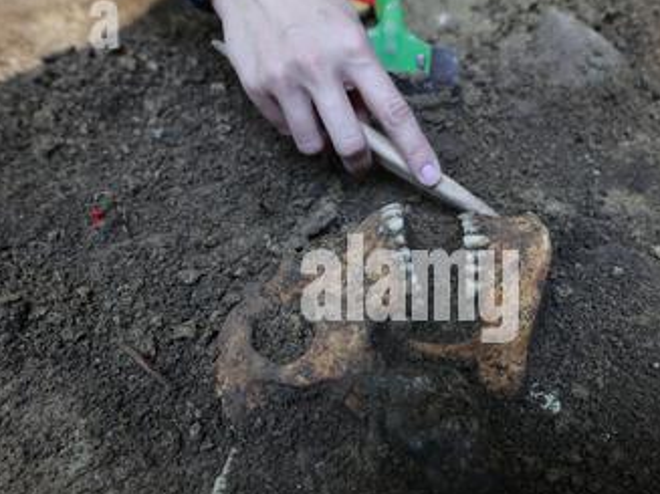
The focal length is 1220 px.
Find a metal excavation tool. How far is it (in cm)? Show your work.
Location: (406, 174)
Opposite edges: (212, 43), (495, 216)
Size in pixels = √((495 - 212)² + (216 - 43)²) = 332 px
Actual size ≈ 20.7 cm
Distance = focal length · actual size / size in pixels = 1220 · 20.7 / 332 = 76.1 cm
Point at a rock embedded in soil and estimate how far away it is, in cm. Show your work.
Location: (572, 53)
Opposite edges: (535, 35), (618, 71)
Size in pixels = √((618 - 535)² + (71 - 35)²) = 90 px
Actual size ≈ 6.6 cm
Distance = focal length · actual size / size in pixels = 1220 · 6.6 / 90 = 89.5 cm
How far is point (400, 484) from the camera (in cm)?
65.7
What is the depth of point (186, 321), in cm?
72.3
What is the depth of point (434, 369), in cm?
68.5
